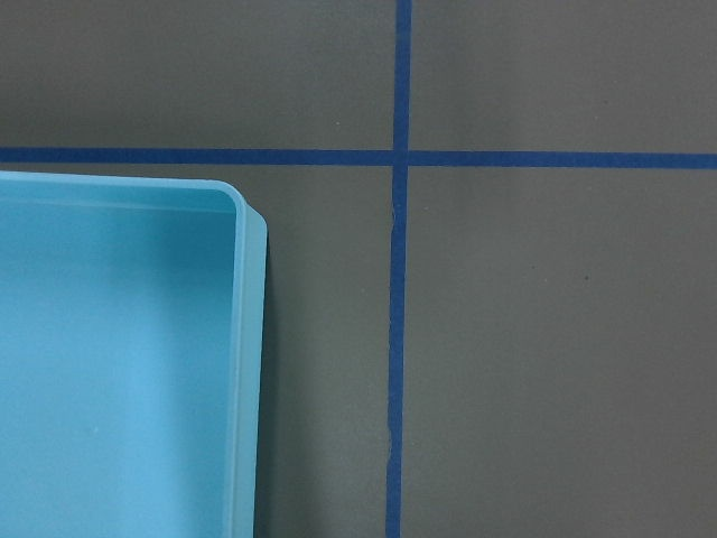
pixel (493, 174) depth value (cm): 35
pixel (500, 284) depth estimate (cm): 35
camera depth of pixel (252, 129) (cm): 35
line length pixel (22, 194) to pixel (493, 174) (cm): 32
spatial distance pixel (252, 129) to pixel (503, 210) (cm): 18
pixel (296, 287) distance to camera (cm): 36
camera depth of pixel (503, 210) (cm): 35
